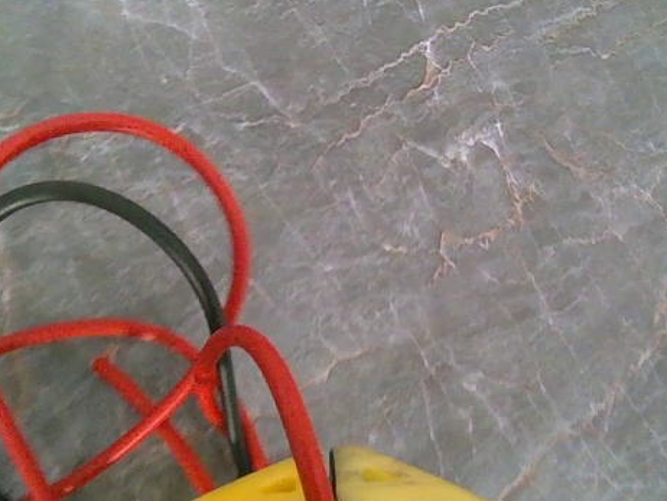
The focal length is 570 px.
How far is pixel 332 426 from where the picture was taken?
13.7cm

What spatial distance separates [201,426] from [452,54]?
12.6 centimetres

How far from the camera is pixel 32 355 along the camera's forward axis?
4.42 inches

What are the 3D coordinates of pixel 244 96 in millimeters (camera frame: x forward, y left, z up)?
(141, 22, 38)

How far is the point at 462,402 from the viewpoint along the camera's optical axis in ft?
0.50

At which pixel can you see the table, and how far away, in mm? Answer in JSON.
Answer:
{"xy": [526, 210], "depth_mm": 174}

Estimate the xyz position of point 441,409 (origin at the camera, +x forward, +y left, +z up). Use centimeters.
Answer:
(15.0, -2.9, -4.2)

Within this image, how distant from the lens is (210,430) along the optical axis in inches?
4.89

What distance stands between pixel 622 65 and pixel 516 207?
78 millimetres

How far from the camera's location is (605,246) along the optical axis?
0.610 feet

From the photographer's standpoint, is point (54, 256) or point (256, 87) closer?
point (54, 256)

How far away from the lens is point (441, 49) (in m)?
0.17

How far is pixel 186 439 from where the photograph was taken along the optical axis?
0.12 metres

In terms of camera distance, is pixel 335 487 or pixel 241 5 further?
pixel 241 5

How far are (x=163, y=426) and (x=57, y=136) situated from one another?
2.59 inches

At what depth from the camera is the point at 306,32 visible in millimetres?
151

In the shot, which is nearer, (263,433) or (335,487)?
(335,487)

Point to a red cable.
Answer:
(289, 406)

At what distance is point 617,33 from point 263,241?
15.7 centimetres
